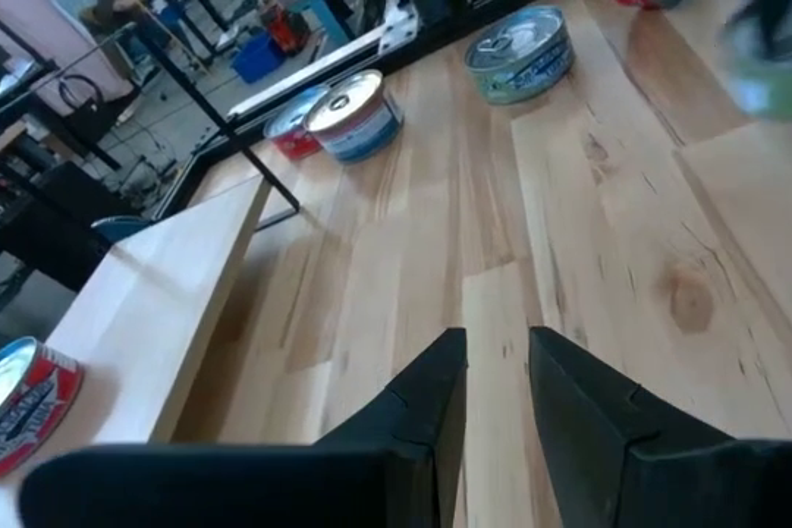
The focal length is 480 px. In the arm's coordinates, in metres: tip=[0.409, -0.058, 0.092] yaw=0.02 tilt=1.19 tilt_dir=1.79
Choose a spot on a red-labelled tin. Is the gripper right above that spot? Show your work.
Red-labelled tin: at (34, 374)
Going straight down, the gripper lands at: (611, 498)
Offset right in the image ≈ -0.318 m
Offset up in the image ≈ 0.096 m
Image right, in the arm's axes = (cos(yaw), sin(yaw)) = (cos(0.02), sin(0.02)) = (1.000, 0.020)
Image up, in the arm's axes = (-sin(yaw), cos(yaw)) = (-0.020, 1.000)
Move = offset right * image right + offset up * image up = -0.318 * (1.000, 0.020) + 0.096 * (-0.020, 1.000) = (-0.320, 0.090) m
Target = tip + move = (0.409, -0.058) + (-0.320, 0.090) = (0.089, 0.032) m
Length of the move = sqrt((-0.320)^2 + 0.090^2) = 0.332 m
Lined up (within 0.02 m)? 0.332 >= 0.02, so no
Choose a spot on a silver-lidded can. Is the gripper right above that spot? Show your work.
Silver-lidded can: at (519, 56)
Going straight down, the gripper lands at: (611, 498)
Offset right in the image ≈ 0.010 m, ignoring height (the point only appears left of the landing spot because of the viewpoint)
Offset up in the image ≈ 0.299 m
Image right, in the arm's axes = (cos(yaw), sin(yaw)) = (cos(0.02), sin(0.02)) = (1.000, 0.020)
Image up, in the arm's axes = (-sin(yaw), cos(yaw)) = (-0.020, 1.000)
Move = offset right * image right + offset up * image up = 0.010 * (1.000, 0.020) + 0.299 * (-0.020, 1.000) = (0.004, 0.299) m
Target = tip + move = (0.409, -0.058) + (0.004, 0.299) = (0.413, 0.241) m
Length of the move = sqrt(0.004^2 + 0.299^2) = 0.299 m
Lined up (within 0.02 m)? 0.299 >= 0.02, so no
